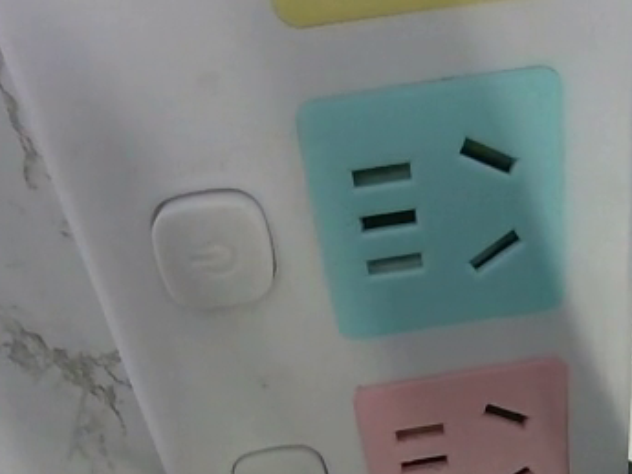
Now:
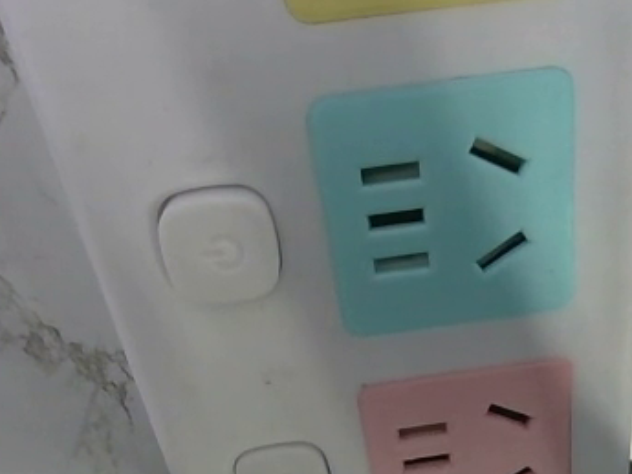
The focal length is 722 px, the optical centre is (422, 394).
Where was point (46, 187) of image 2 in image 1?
[14, 197]
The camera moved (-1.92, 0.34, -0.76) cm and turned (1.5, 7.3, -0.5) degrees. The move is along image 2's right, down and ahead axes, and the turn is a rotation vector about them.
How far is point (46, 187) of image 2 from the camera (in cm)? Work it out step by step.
Match in image 1: (14, 197)
Lens distortion: small
With the camera's turn undone = (14, 197) rotated by (-1.5, -7.3, 0.5) degrees = (-112, 197)
Parallax in x = -112 - 46 = -158 px
Pixels from centre = -112 - 422 = -534 px
Depth = (focal length · move right - pixels from centre · move ahead) / parallax = (722 · (-1.92) - (-534) · (-0.76)) / (-158) = (-1386.24 - 405.84) / (-158) = -1792.08 / (-158) = 11.3 cm
